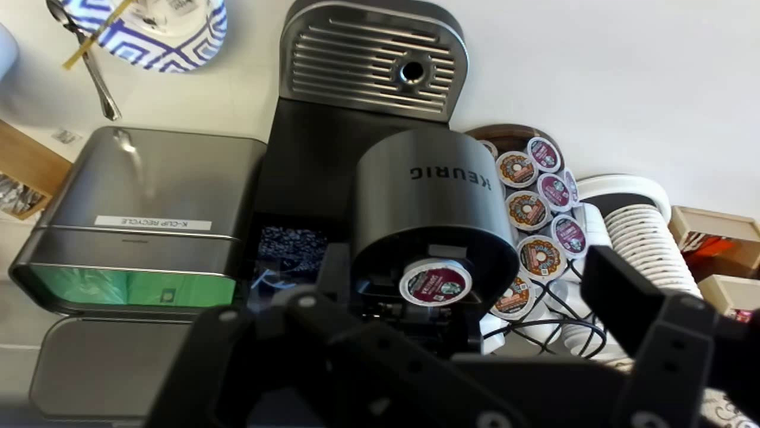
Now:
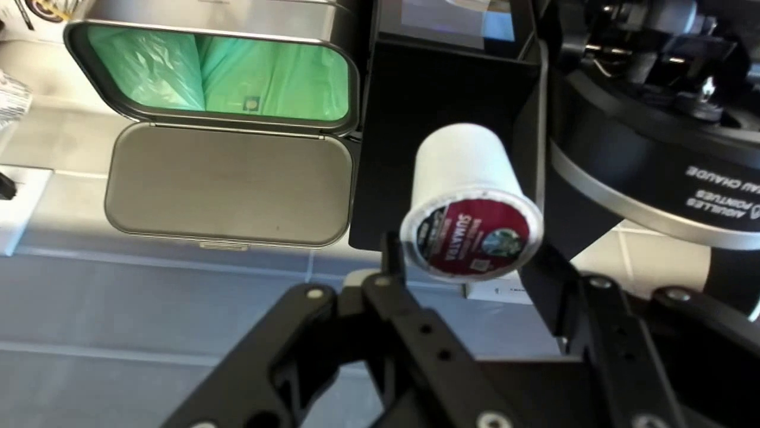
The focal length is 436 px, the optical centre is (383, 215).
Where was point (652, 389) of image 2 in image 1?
on the gripper
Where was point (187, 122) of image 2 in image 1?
[111, 315]
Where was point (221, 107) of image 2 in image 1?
[141, 300]
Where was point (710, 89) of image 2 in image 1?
hidden
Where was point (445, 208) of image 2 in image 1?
out of view
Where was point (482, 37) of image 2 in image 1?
hidden
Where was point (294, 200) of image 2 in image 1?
hidden
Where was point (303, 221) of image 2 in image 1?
hidden
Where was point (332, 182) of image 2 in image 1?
hidden
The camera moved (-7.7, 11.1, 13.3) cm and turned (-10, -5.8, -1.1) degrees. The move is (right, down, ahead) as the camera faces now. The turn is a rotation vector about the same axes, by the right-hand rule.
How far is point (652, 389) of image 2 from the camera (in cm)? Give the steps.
In image 1: it moves with the camera, so can't triangulate
Estimated depth: about 7.6 cm
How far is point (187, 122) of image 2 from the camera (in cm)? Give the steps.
In image 1: (111, 315)
Lens distortion: small
With the camera's turn undone = (111, 315) rotated by (10, 5.8, 1.1) degrees = (173, 230)
Disparity in y = 230 - 122 = 108 px
Pixels from centre = 230 - 215 = 15 px
Depth = (focal length * move down - pixels from centre * move ahead) / disparity = (436 * 11.1 - 15 * 13.3) / 108 = (4839.6 - 199.5) / 108 = 4640.1 / 108 = 43.0 cm
